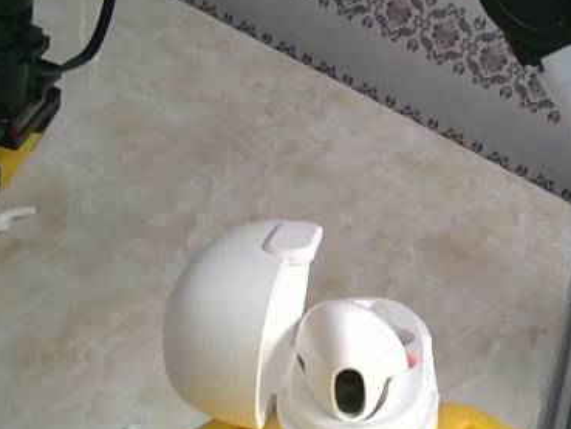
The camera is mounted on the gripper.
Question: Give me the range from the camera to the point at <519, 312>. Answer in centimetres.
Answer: 47.6 centimeters

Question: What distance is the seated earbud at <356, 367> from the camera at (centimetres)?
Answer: 7.1 centimeters

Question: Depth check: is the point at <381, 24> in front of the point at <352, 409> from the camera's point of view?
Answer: no

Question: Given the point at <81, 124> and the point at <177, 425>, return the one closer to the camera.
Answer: the point at <177, 425>

